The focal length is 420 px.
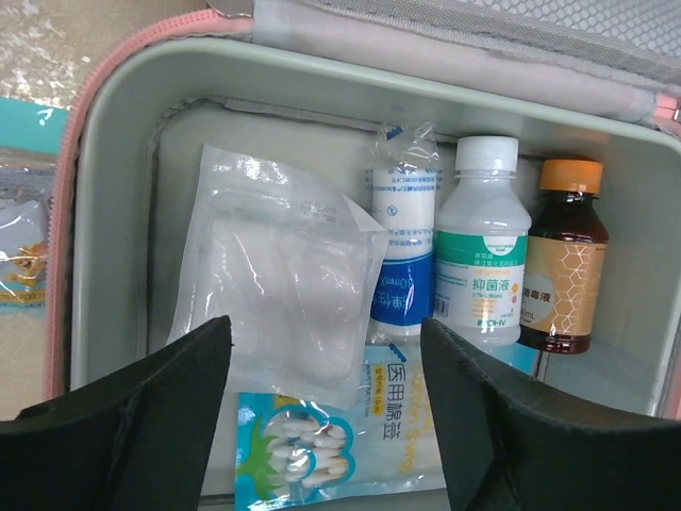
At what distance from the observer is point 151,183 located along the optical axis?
0.188 m

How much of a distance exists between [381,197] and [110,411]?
0.143 metres

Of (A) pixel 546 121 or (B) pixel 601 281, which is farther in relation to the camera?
(B) pixel 601 281

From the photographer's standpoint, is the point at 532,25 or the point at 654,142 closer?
the point at 532,25

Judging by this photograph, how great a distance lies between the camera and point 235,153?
19.5 centimetres

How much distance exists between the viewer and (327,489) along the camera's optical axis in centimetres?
22.5

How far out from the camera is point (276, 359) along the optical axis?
0.193m

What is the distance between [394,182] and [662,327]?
143 millimetres

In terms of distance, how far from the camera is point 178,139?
189 mm

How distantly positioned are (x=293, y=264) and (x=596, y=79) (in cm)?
14.2

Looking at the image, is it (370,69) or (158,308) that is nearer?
(370,69)

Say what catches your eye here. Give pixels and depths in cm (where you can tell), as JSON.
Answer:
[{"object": "blue cotton-swab packet", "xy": [320, 447], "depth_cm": 21.6}, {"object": "amber bottle", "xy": [564, 267], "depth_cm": 20.6}, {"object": "clear plastic packet", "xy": [277, 282]}, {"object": "white bottle", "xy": [484, 256], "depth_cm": 19.2}, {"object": "bandage roll", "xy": [403, 256], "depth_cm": 19.3}]

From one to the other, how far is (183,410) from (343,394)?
11.0cm

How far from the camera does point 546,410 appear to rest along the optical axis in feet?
0.235

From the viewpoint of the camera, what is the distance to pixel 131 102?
5.33 inches

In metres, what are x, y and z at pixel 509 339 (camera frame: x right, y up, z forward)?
(0.079, -0.039, 0.201)

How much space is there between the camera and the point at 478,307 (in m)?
0.196

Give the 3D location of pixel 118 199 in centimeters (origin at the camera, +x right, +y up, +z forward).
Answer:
(-8.2, 2.1, 14.7)
